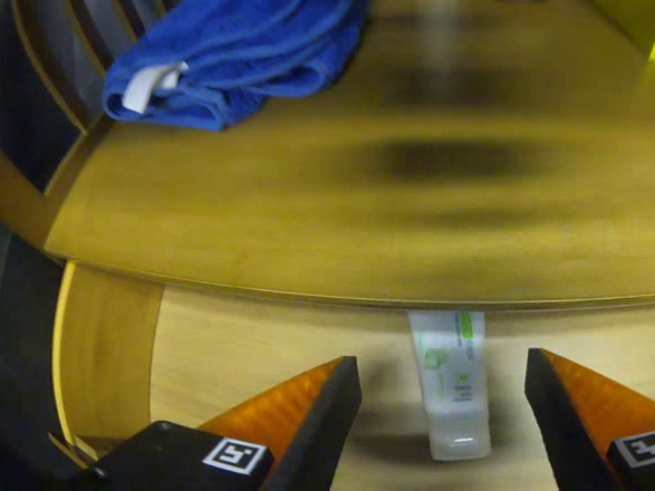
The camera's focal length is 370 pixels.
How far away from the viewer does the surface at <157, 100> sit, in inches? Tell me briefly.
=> Depth: 7.9 in.
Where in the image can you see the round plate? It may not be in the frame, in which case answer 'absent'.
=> absent
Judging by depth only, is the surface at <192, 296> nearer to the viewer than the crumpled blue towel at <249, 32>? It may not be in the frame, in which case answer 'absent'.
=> No.
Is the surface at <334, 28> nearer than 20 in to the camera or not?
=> Yes.
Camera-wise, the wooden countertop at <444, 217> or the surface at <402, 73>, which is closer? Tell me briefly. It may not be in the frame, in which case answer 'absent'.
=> Pretty sure it's the wooden countertop at <444, 217>.
